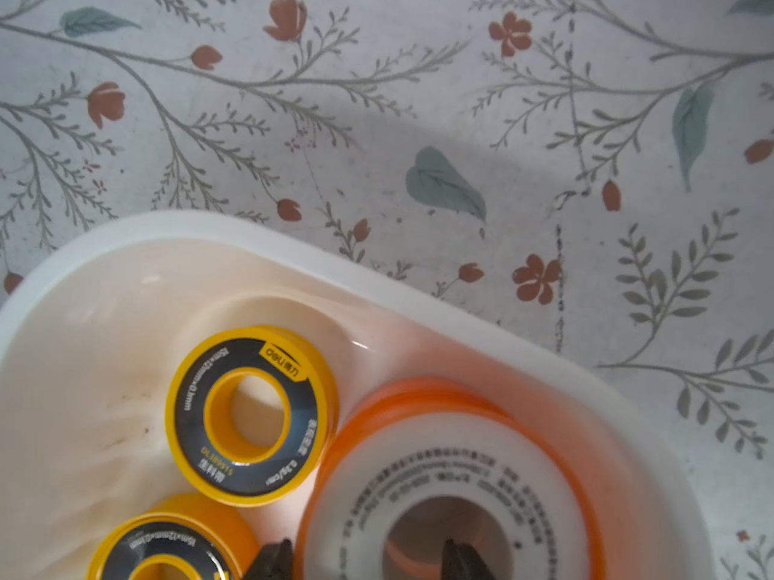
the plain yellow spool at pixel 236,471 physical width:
57 mm.
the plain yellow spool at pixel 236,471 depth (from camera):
133 mm.
